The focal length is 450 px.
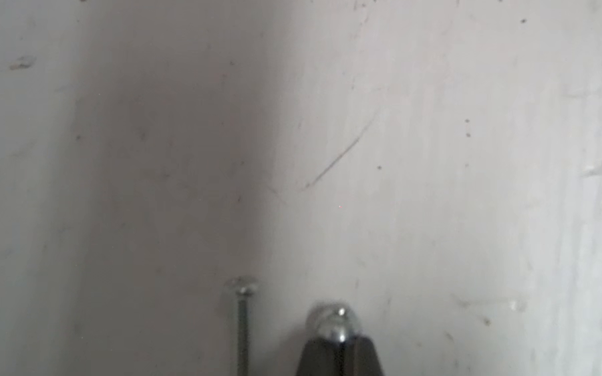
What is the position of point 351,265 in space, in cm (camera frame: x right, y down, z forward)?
(1.2, 1.6, 10.6)

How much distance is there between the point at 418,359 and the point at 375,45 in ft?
0.217

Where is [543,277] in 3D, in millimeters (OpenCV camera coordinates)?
(52, 17, 96)

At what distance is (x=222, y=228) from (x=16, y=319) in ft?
0.198

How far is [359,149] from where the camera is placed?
10.4 cm

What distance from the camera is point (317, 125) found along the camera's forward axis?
10.6 centimetres

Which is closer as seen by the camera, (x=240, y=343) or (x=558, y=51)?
(x=558, y=51)

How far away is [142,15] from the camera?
116mm

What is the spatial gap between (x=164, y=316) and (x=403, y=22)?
0.287ft

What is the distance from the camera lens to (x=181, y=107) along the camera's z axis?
0.377 feet

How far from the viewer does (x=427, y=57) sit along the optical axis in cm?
9.8

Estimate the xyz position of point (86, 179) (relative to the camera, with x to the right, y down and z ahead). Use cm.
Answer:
(-5.5, -0.3, 12.3)

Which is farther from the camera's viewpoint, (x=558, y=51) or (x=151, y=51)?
(x=151, y=51)

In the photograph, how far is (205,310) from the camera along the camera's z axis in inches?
4.57

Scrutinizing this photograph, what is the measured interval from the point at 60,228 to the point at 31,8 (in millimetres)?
57

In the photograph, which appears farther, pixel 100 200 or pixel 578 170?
pixel 100 200

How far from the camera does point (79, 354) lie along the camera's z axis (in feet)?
0.413

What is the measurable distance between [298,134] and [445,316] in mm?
50

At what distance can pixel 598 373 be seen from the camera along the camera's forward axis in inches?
3.72

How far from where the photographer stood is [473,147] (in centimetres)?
9.7
